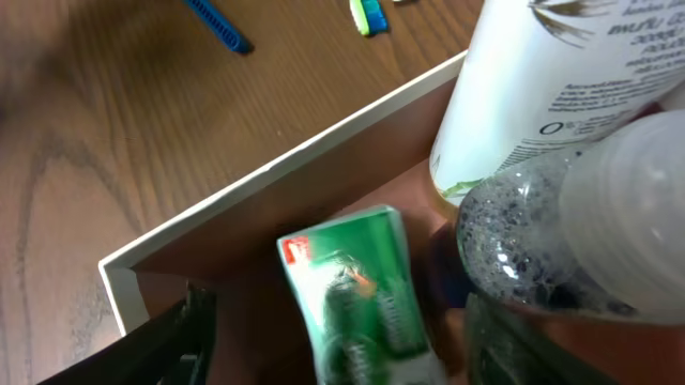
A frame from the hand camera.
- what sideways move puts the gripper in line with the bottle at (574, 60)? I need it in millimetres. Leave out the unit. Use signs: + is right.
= +44
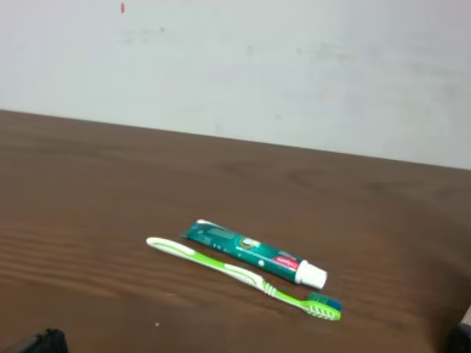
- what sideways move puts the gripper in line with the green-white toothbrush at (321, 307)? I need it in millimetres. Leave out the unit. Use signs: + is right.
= +61
